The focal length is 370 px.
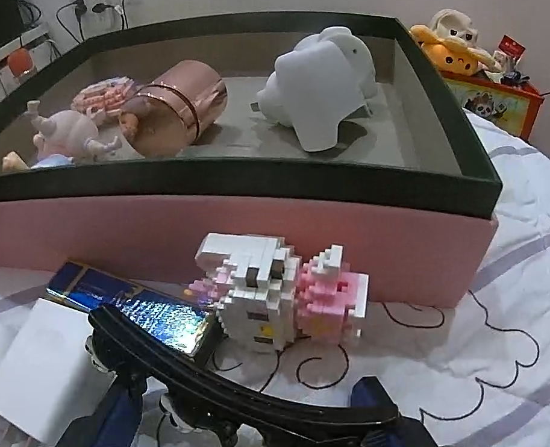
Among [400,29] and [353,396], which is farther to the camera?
[400,29]

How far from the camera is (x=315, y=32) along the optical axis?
0.916ft

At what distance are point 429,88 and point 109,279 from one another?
179 millimetres

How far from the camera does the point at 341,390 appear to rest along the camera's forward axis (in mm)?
112

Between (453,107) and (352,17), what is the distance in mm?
175

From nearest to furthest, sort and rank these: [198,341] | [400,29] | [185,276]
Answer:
[198,341] < [185,276] < [400,29]

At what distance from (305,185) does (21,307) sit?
139mm

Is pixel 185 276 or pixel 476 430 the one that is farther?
pixel 185 276

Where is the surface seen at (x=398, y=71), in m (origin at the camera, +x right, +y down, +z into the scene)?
(0.095, -0.119, 0.258)

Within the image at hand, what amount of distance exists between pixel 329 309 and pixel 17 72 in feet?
3.602

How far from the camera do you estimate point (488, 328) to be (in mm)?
124

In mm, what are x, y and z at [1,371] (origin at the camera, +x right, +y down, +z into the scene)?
(-100, 50, 101)

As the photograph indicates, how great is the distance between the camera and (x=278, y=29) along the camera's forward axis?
28.1 cm

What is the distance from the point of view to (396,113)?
0.779ft

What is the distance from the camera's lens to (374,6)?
2.868 ft

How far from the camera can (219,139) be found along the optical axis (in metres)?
0.223

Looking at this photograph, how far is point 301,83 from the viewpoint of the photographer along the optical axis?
0.185m

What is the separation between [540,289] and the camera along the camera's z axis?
13.5 centimetres

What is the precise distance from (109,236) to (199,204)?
0.043m

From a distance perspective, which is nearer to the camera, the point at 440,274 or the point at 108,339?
the point at 108,339

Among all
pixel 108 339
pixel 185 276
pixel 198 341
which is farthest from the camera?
pixel 185 276

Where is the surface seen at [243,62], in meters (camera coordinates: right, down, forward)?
(-0.025, -0.140, 0.300)

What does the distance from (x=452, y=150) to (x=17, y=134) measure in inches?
10.77
